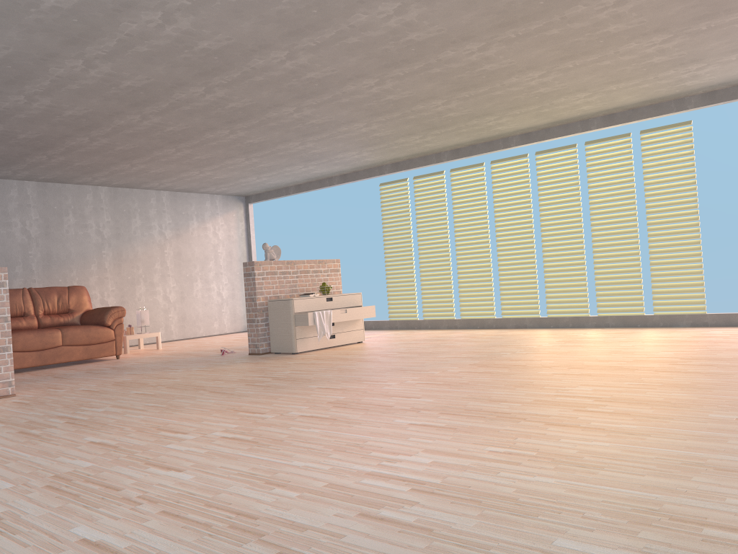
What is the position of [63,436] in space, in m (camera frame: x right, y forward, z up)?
(-1.66, 3.47, -0.87)

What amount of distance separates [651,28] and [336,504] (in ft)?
14.3

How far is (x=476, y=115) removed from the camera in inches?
277

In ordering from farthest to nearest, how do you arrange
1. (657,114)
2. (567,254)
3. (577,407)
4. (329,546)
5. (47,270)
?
(47,270)
(567,254)
(657,114)
(577,407)
(329,546)

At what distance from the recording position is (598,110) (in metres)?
7.15

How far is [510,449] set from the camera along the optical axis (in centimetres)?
260

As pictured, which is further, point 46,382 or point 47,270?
point 47,270

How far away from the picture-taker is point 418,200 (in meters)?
9.24

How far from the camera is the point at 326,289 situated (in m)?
7.62

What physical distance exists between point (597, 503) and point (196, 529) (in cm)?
122

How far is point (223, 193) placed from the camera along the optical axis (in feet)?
36.8

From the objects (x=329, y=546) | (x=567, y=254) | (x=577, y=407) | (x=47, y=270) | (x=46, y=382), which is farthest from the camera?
(x=47, y=270)

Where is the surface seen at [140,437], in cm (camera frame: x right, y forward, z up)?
(-119, 331, -83)

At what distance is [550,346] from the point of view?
237 inches

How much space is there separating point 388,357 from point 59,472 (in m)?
3.67

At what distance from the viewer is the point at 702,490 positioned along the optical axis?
1972 millimetres

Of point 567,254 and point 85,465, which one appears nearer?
point 85,465

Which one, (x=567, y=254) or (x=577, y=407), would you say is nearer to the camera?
(x=577, y=407)

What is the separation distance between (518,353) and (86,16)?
4.22 m

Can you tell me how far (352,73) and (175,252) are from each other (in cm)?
622

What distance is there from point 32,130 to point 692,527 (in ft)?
21.8

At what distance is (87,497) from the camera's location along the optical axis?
2349mm

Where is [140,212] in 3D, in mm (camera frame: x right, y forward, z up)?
(-3623, 10152, 1025)
